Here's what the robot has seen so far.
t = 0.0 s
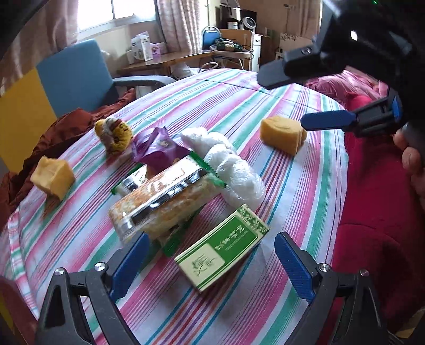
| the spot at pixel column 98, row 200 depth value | 179 mm. |
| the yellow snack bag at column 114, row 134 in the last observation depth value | 210 mm. |
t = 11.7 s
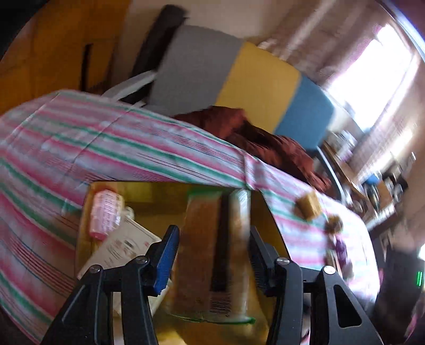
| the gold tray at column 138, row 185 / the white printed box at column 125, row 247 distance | 94 mm. |
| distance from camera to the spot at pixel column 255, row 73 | 705 mm. |
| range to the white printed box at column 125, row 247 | 145 mm. |
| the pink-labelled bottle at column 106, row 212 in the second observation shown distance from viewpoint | 175 mm. |
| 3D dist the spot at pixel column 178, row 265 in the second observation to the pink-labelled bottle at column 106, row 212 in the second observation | 138 mm. |
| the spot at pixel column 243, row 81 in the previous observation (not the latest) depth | 427 mm. |
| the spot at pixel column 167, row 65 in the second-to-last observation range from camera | 681 mm. |
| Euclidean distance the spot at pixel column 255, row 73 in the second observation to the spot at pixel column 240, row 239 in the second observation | 906 mm. |
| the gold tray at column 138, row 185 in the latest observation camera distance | 213 mm. |
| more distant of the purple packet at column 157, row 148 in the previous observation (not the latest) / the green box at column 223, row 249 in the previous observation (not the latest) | The purple packet. |
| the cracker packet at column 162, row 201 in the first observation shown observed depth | 128 mm. |
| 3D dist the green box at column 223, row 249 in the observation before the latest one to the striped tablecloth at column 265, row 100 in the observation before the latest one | 352 mm. |
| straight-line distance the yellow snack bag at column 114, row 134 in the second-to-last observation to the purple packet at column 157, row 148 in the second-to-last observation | 99 mm. |
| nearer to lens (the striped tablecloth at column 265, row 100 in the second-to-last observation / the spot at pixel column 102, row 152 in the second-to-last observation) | The spot at pixel column 102, row 152 in the second-to-last observation. |
